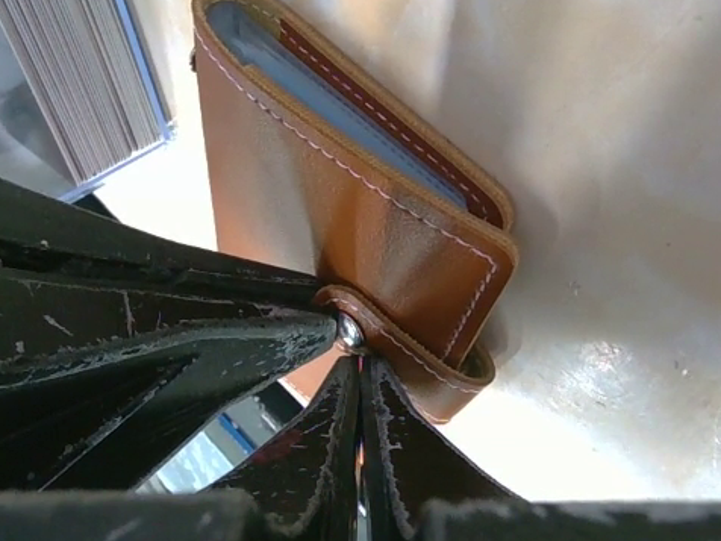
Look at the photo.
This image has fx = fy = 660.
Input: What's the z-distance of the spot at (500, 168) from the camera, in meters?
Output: It's about 0.106 m away.
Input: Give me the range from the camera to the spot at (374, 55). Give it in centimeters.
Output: 11.4 cm or so.
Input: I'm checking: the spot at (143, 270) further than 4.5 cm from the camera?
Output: yes
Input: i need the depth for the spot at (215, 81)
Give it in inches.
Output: 5.0 in, roughly.
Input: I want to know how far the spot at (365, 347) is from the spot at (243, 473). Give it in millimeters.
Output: roughly 59 mm
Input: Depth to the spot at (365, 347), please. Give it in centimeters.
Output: 13.9 cm or so.
